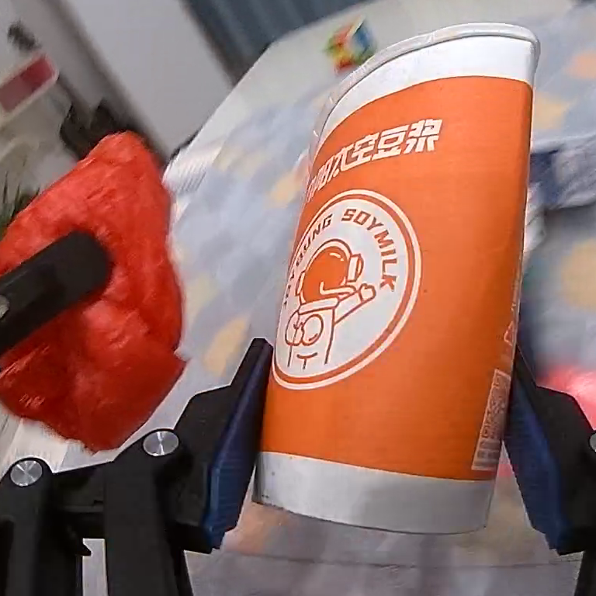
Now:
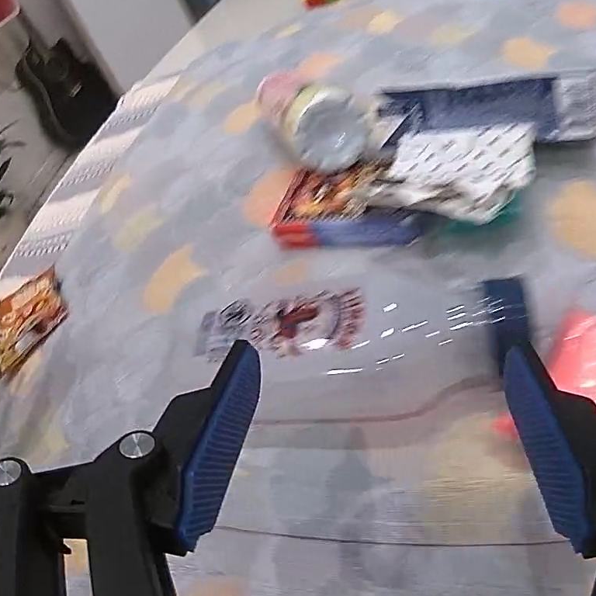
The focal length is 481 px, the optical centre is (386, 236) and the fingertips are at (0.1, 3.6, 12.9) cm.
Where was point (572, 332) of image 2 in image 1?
[576, 382]
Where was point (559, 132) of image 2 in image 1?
[563, 200]
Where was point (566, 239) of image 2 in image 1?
[573, 298]
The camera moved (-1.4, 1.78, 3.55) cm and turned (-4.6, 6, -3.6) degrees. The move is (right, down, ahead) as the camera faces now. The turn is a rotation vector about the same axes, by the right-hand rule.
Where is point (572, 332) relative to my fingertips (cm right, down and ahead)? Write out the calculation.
Match in image 1: (576, 382)
Lens distortion: large, but it has little effect on this depth
Without the rotation = (576, 382) rotated by (4.6, -6, 3.6) degrees = (509, 346)
Disparity in x = 509 − 572 = -63 px
Pixels from centre = 509 − 386 = 123 px
Depth = (focal length × move right − pixels from centre × move ahead) / disparity = (481 × (-1.4) − 123 × 3.55) / (-63) = (-673.4 − 436.65) / (-63) = -1110.05 / (-63) = 17.6 cm
Right of the camera ≈ 7.3 cm
Down from the camera ≈ 3.8 cm
Offset = (right, down, depth) − fingertips = (7.3, 3.8, 17.6) − (0.1, 3.6, 12.9) = (7.2, 0.2, 4.7) cm
Would the fingertips close on that exact spot? no
